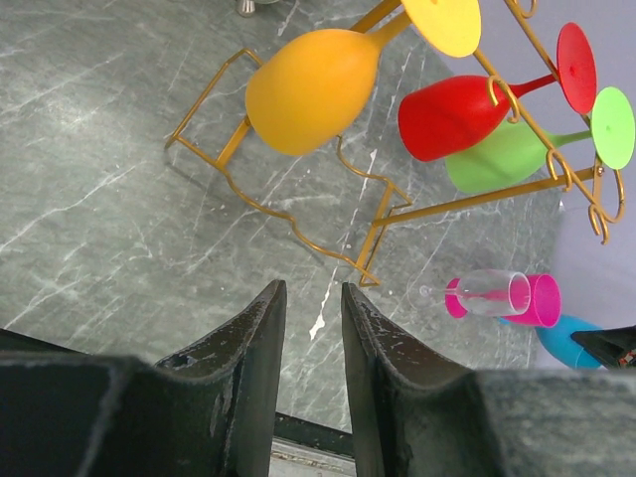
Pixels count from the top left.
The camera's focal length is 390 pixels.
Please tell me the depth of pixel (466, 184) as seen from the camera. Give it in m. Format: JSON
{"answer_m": 0.472}
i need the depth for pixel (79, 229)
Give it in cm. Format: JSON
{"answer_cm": 40.1}
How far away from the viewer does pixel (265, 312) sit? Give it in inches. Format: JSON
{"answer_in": 4.4}
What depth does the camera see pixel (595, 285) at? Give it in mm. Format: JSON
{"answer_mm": 888}
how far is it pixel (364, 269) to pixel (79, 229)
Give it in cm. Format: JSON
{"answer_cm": 38.5}
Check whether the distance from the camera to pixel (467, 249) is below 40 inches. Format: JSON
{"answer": true}
